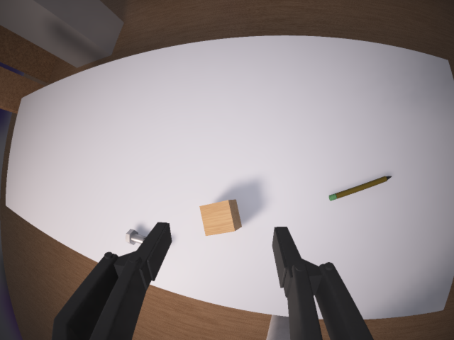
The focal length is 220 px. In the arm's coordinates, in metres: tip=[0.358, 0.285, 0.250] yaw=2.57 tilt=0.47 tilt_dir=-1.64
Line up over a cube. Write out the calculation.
Cube: at (220, 217)
Going straight down, the gripper lands at: (266, 209)
Error right in the image ≈ -0.069 m
Error up in the image ≈ -0.013 m
Image right, in the arm's axes = (cos(yaw), sin(yaw)) = (cos(2.57), sin(2.57)) = (-0.841, 0.541)
Image up, in the arm's axes = (-sin(yaw), cos(yaw)) = (-0.541, -0.841)
Move = error right · image right + error up · image up = -0.069 · (-0.841, 0.541) + (-0.013) · (-0.541, -0.841) = (0.065, -0.026) m
New position = tip + move = (0.358, 0.285) + (0.065, -0.026) = (0.423, 0.259) m
Length of the move = √(0.065² + (-0.026)²) = 0.070 m
Lined up before moving (within 0.02 m)? 0.070 ≥ 0.02, so no
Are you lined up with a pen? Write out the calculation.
Pen: at (358, 188)
Going straight down, the gripper lands at: (266, 209)
Error right in the image ≈ 0.165 m
Error up in the image ≈ 0.037 m
Image right, in the arm's axes = (cos(yaw), sin(yaw)) = (cos(2.57), sin(2.57)) = (-0.841, 0.541)
Image up, in the arm's axes = (-sin(yaw), cos(yaw)) = (-0.541, -0.841)
Move = error right · image right + error up · image up = 0.165 · (-0.841, 0.541) + 0.037 · (-0.541, -0.841) = (-0.159, 0.058) m
New position = tip + move = (0.358, 0.285) + (-0.159, 0.058) = (0.199, 0.343) m
Length of the move = √((-0.159)² + 0.058²) = 0.169 m
Lined up (within 0.02 m)? 0.169 ≥ 0.02, so no
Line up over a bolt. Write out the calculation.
Bolt: at (134, 237)
Going straight down, the gripper lands at: (266, 209)
Error right in the image ≈ -0.275 m
Error up in the image ≈ -0.078 m
Image right, in the arm's axes = (cos(yaw), sin(yaw)) = (cos(2.57), sin(2.57)) = (-0.841, 0.541)
Image up, in the arm's axes = (-sin(yaw), cos(yaw)) = (-0.541, -0.841)
Move = error right · image right + error up · image up = -0.275 · (-0.841, 0.541) + (-0.078) · (-0.541, -0.841) = (0.273, -0.083) m
New position = tip + move = (0.358, 0.285) + (0.273, -0.083) = (0.631, 0.202) m
Length of the move = √(0.273² + (-0.083)²) = 0.285 m
Lined up before moving (within 0.02 m)? 0.285 ≥ 0.02, so no
